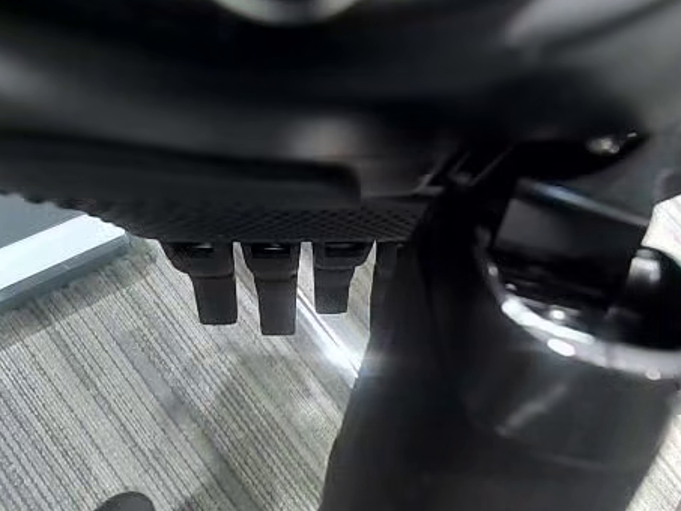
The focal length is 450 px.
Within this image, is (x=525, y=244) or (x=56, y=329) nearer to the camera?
(x=525, y=244)

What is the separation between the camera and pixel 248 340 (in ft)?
2.010

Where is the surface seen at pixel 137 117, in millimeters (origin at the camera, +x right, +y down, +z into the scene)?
(-28, -19, 65)

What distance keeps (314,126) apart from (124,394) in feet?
1.933

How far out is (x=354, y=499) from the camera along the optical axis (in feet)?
0.279

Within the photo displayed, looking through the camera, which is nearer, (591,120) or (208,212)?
(591,120)

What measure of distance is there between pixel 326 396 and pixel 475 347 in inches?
22.55

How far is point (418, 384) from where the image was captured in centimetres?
7.2

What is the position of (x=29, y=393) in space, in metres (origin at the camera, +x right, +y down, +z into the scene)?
(-0.373, 0.165, 0.532)

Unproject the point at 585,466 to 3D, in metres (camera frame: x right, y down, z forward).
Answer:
(0.034, 0.029, 0.062)

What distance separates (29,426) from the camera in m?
0.521

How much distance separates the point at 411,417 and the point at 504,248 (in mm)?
30

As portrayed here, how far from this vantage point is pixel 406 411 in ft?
0.241

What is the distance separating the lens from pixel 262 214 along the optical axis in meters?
0.093

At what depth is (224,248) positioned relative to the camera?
6.15 inches

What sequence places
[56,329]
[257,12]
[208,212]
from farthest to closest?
[56,329] → [208,212] → [257,12]

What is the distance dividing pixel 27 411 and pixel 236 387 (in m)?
0.243

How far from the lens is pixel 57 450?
1.700ft

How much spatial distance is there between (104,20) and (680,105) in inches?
3.10

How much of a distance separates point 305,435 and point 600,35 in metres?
0.593

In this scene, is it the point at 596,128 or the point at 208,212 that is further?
the point at 208,212

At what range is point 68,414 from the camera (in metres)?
0.534

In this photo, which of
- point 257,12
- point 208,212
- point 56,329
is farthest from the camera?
point 56,329
